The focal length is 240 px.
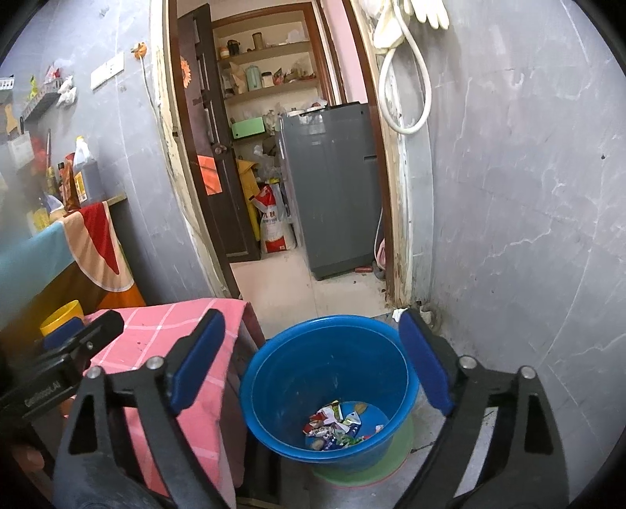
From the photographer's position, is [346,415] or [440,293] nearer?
[346,415]

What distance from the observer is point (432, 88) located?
0.528 meters

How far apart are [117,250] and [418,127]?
0.960 meters

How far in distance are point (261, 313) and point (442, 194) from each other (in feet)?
3.097

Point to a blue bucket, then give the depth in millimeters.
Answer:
[325,392], 472 millimeters

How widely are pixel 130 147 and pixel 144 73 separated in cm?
26.4

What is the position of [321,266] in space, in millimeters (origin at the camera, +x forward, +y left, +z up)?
(1245, -69, -92)

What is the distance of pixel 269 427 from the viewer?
0.286m

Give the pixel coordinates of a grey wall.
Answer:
(528, 196)

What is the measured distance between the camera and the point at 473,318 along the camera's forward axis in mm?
601

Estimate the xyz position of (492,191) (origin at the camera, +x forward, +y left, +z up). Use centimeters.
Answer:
(44.0, -44.3, 13.8)

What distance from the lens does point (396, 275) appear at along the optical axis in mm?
915

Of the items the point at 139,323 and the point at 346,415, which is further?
the point at 346,415

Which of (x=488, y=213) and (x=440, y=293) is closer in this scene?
(x=488, y=213)

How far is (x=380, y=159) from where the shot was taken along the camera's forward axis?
2.637 ft

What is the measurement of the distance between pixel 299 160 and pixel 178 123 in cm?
54.5

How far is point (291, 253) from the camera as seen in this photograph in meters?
1.640

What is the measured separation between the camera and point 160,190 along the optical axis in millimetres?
661

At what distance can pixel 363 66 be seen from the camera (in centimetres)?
65.3
